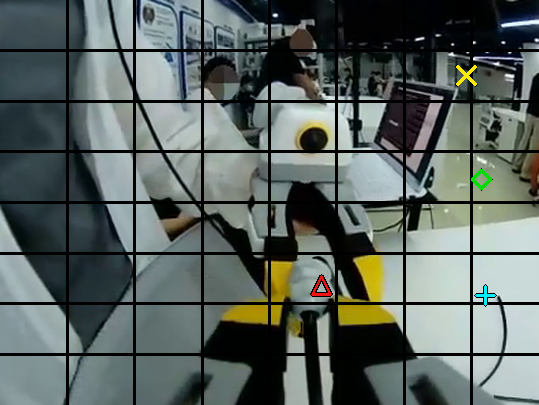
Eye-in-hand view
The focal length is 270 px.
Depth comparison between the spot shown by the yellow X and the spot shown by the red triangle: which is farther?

It would be the spot shown by the yellow X.

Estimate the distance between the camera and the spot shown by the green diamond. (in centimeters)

The spot shown by the green diamond sits about 253 centimetres away.

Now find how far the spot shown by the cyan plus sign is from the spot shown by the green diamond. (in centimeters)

That's roughly 308 centimetres.

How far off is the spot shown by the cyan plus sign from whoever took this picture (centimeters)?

Looks like 40 centimetres.

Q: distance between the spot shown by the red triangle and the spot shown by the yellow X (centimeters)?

Roughly 612 centimetres in a straight line.

